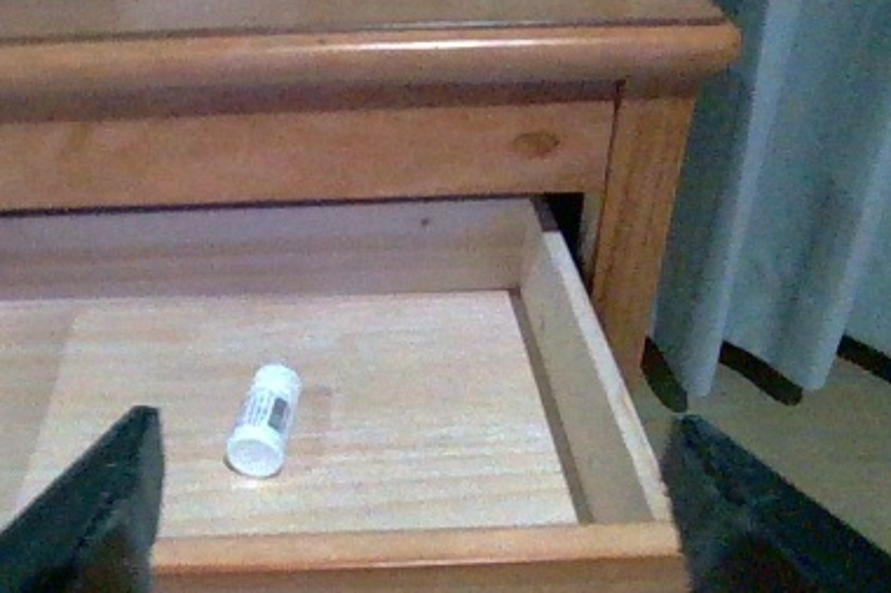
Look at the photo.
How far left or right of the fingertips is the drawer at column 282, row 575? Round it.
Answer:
left by 0.02 m
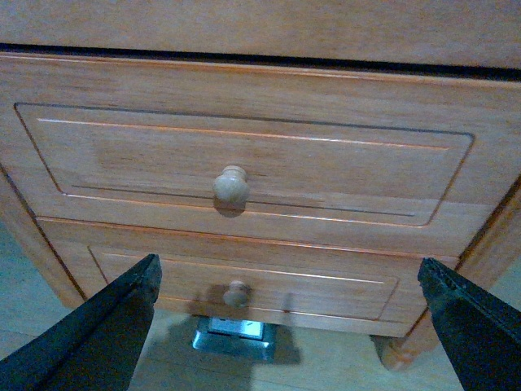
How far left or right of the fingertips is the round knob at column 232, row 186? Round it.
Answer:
left by 0.03 m
